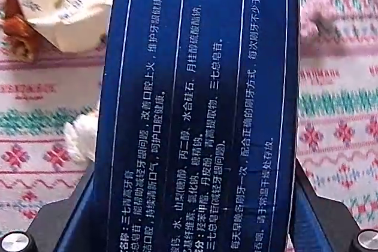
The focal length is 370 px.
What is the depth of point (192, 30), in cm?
10.3
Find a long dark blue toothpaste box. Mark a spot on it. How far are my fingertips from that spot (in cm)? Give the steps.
Where the fingertips would meet: at (193, 175), depth ~ 13.1 cm
Long dark blue toothpaste box: at (195, 162), depth ~ 9.8 cm
Forward = object depth - fingertip depth = 9.8 - 13.1 = -3.3 cm
Right of the fingertips ~ 0.1 cm
Down from the fingertips ~ -1.2 cm
Total distance = sqrt(forward**2 + right**2 + down**2) = sqrt((-3.3)**2 + 0.1**2 + (-1.2)**2) = 3.5 cm
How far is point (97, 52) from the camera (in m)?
0.271
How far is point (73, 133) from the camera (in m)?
0.236
